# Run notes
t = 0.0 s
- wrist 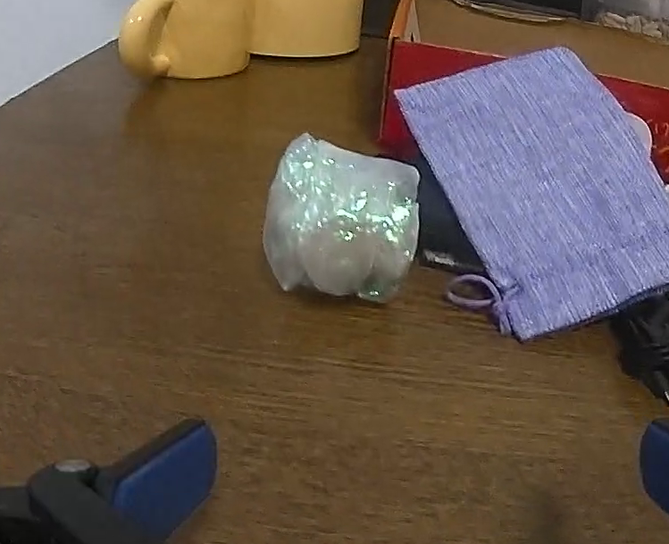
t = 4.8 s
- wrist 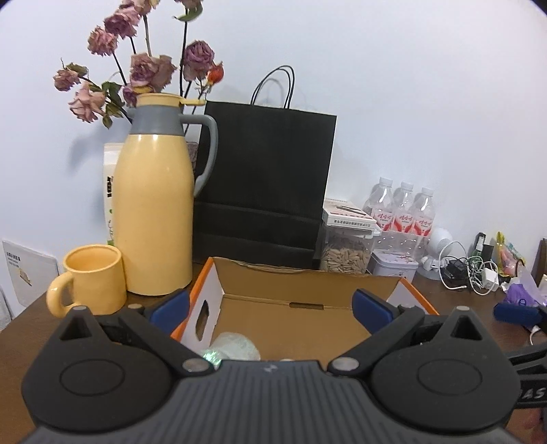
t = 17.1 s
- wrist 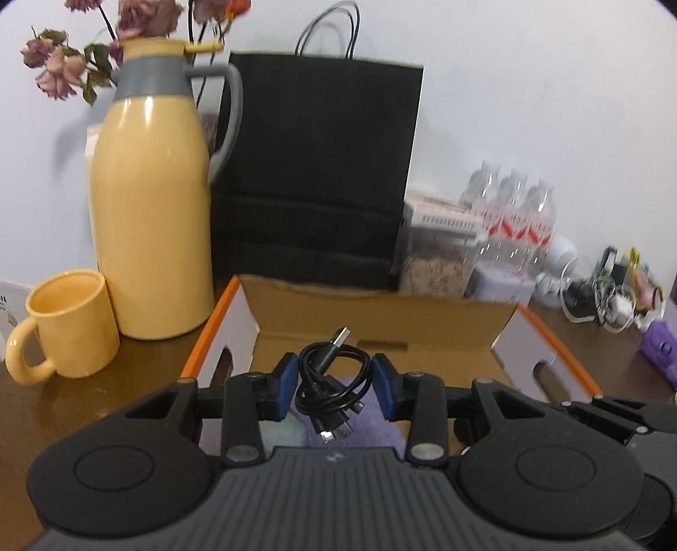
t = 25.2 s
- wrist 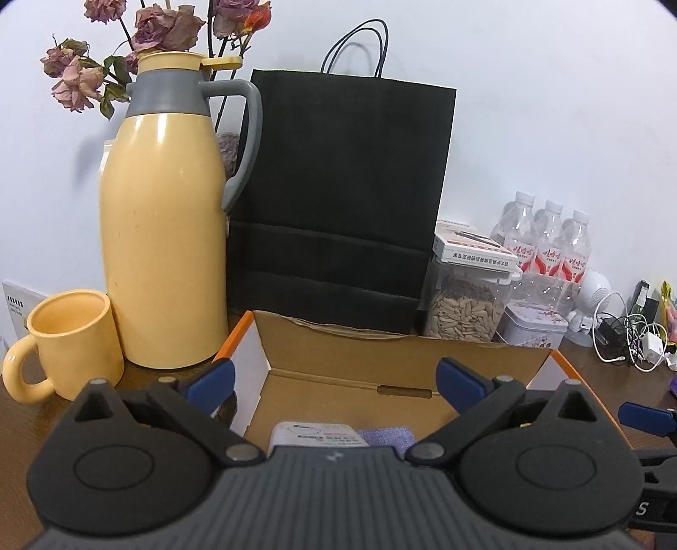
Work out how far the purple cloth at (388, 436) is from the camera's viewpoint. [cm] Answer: about 24.4 cm
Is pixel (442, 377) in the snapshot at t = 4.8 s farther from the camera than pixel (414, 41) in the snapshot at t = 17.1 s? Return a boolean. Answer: false
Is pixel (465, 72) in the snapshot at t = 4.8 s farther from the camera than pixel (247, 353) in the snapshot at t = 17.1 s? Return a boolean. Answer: true
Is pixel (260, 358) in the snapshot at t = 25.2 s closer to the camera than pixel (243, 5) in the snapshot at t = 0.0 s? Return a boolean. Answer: true
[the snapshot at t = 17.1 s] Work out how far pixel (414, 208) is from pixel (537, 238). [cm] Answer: about 30.0 cm
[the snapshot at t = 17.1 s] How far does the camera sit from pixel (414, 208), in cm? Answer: about 35.5 cm
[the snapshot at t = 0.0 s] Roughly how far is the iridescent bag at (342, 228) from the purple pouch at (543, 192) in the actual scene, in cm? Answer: about 10.0 cm
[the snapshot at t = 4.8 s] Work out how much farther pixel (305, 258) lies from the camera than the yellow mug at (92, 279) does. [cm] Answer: about 23.4 cm
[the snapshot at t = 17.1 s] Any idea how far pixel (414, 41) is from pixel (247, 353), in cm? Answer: about 51.2 cm
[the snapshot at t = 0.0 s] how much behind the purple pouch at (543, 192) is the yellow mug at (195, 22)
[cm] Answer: about 20.4 cm
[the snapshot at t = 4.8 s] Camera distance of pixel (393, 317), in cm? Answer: about 9.6 cm
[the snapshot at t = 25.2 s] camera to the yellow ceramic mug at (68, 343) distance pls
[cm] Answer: about 19.1 cm
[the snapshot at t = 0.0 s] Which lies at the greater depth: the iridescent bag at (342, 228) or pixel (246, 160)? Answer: pixel (246, 160)
